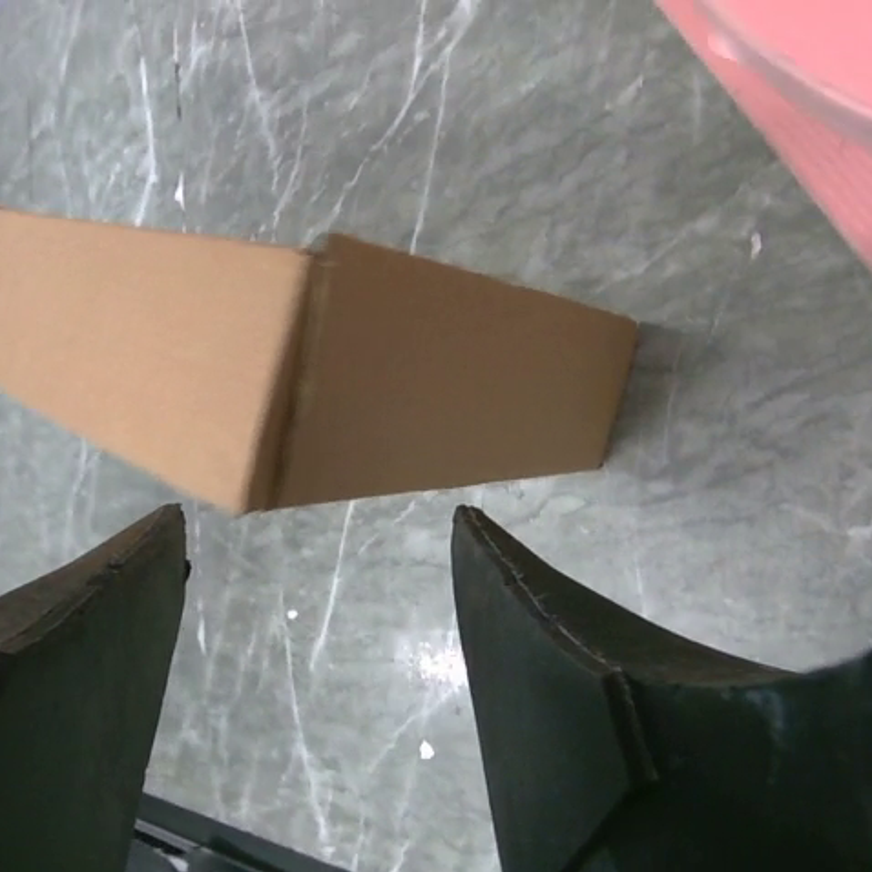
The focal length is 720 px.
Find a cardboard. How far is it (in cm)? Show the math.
Location: (261, 374)
Opposite edges: (249, 509), (273, 248)
Size in the image = √((273 − 249)² + (509 − 248)²) = 262 px
Real size ≈ 5.7 cm
Distance = focal length × real size / size in the image = 720 × 5.7 / 262 = 15.7 cm
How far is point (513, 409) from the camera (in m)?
0.229
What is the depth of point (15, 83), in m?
0.677
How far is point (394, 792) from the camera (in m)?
0.360
